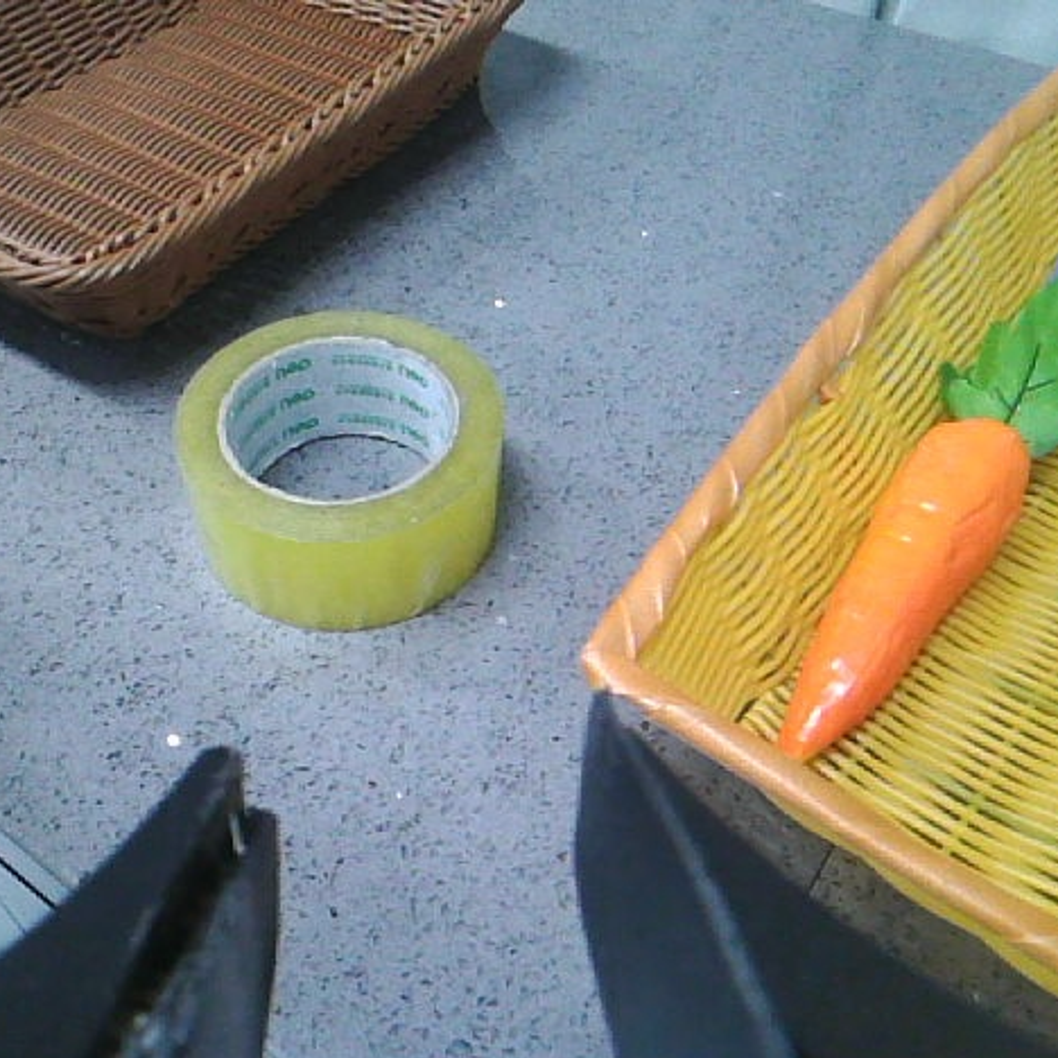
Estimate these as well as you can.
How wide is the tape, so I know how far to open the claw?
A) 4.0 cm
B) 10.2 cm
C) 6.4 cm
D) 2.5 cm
B
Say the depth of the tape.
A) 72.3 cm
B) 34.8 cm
B
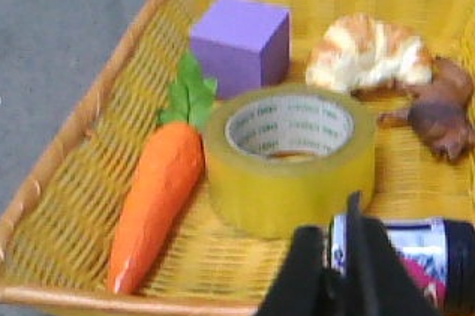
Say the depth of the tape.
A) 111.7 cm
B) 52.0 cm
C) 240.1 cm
B
